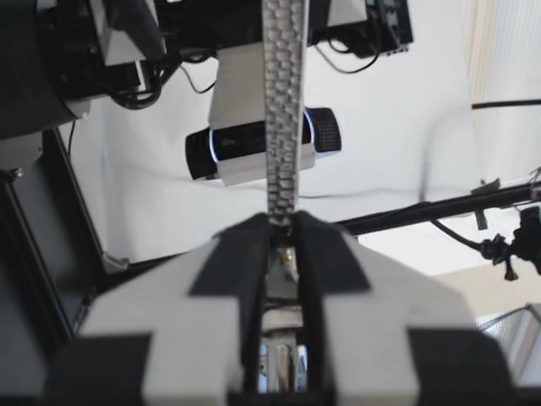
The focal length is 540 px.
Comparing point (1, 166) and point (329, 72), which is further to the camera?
point (329, 72)

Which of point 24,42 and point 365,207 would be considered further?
point 365,207

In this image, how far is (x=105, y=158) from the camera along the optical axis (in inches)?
31.79

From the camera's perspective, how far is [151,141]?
0.809 metres

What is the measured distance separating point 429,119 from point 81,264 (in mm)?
560

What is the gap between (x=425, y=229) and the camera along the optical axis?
92.2cm

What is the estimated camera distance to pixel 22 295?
21.33 inches

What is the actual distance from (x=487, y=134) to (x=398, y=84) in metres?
0.211

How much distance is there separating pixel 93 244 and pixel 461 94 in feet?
1.962

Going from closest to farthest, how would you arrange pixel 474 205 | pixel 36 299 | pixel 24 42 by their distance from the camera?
1. pixel 24 42
2. pixel 36 299
3. pixel 474 205

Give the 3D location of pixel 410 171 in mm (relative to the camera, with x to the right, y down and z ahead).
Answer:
(199, -47, 872)

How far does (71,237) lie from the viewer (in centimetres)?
69.6

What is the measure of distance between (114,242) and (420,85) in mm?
533

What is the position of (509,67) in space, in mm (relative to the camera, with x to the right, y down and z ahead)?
(364, -218, 884)

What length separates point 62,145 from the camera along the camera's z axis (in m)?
0.707

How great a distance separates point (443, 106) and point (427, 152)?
7.7cm

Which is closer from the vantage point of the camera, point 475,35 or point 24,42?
point 24,42

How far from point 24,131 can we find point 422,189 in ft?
1.975

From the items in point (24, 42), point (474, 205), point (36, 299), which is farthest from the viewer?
point (474, 205)

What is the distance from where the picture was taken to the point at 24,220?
1.804 feet

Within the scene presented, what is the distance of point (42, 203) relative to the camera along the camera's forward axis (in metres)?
0.633

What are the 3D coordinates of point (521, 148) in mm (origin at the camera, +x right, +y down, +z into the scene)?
(414, -91, 952)

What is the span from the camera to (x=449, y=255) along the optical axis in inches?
37.05
